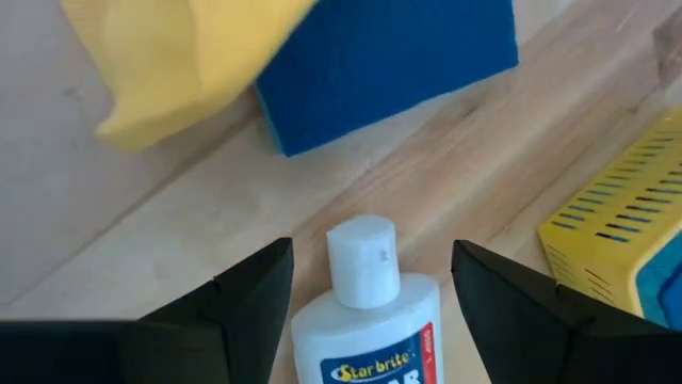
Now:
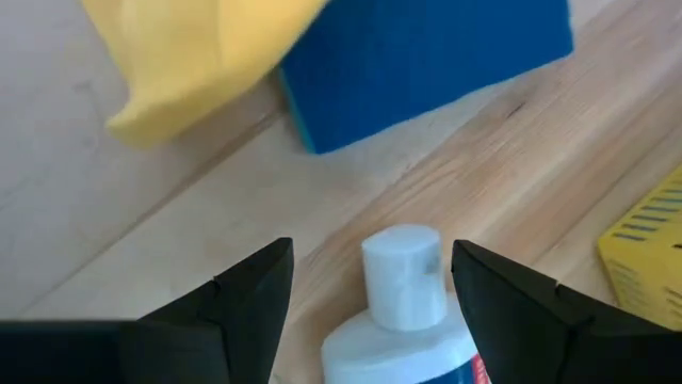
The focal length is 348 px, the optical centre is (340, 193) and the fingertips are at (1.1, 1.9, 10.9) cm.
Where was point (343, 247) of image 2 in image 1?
[312, 234]
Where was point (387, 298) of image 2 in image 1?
[348, 280]
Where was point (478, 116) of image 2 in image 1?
[436, 118]
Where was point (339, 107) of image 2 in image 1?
[308, 113]
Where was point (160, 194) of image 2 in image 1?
[143, 189]
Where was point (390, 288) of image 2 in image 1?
[351, 272]
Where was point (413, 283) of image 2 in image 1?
[371, 267]
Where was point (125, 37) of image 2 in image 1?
[108, 54]
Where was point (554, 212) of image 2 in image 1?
[502, 202]
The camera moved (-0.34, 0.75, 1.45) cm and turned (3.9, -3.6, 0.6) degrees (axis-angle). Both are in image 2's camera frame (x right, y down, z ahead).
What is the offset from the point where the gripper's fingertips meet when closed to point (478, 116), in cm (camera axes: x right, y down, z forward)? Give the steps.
Match in image 1: (436, 118)
Lens distortion: small
With the camera's turn undone = (436, 118) rotated by (-3.9, 3.6, -0.6) degrees = (458, 140)
Shift in y = 140 - 116 = 24 px
Pixels from centre = 140 - 193 = -53 px
Depth = (focal length × move down - pixels from centre × move ahead) / shift = (348 × 0.75 - (-53) × 1.45) / 24 = (261 - (-76.85)) / 24 = 337.85 / 24 = 14.1 cm
Right of the camera = (x - centre x) × depth / focal length = (478 - 340) × 14.1 / 348 = 5.6 cm
Down from the camera = (y - centre y) × depth / focal length = (116 - 193) × 14.1 / 348 = -3.1 cm
From the fingertips = (right, down, depth) - fingertips = (5.6, -3.1, 14.1) - (1.1, 1.9, 10.9) = (4.5, -5.0, 3.2) cm
Would the fingertips close on that exact spot? no
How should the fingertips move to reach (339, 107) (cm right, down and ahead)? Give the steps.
Match in image 1: (308, 113)
Lens distortion: small
With the camera's turn undone = (308, 113) rotated by (-3.9, 3.6, -0.6) degrees = (330, 138)
Shift in y = 138 - 107 = 31 px
Pixels from centre = 138 - 193 = -55 px
Depth = (focal length × move down - pixels from centre × move ahead) / shift = (348 × 0.75 - (-55) × 1.45) / 31 = (261 - (-79.75)) / 31 = 340.75 / 31 = 11.0 cm
Right of the camera = (x - centre x) × depth / focal length = (339 - 340) × 11.0 / 348 = 0.0 cm
Down from the camera = (y - centre y) × depth / focal length = (107 - 193) × 11.0 / 348 = -2.7 cm
From the fingertips = (right, down, depth) - fingertips = (0.0, -2.7, 11.0) - (1.1, 1.9, 10.9) = (-1.1, -4.6, 0.1) cm
Would the fingertips close on that exact spot? no
